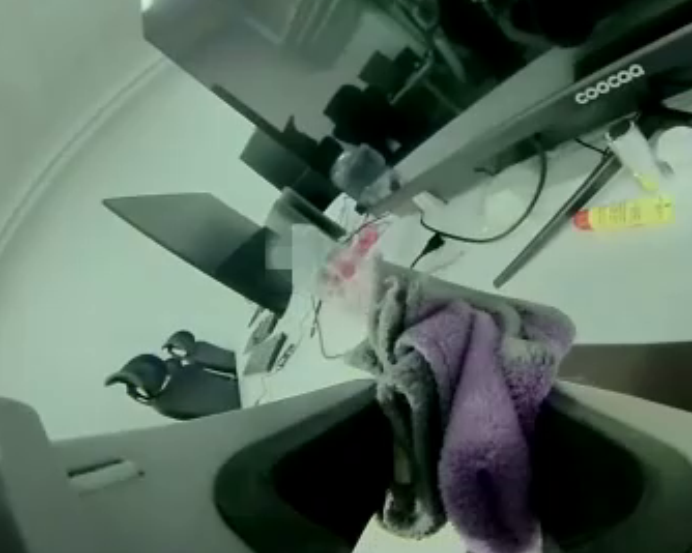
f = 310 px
How far from the camera would you say the spot at x=467, y=114 is? (Unit: millimeters) Roughly is fine.
about 191 mm
Along the viewing direction, how far away is the purple cloth at x=485, y=413? (Unit: millimeters) Roughly is fine.
about 80 mm
Could you check which is nearer to the camera, the spot at x=402, y=146 or the spot at x=411, y=353?
the spot at x=411, y=353
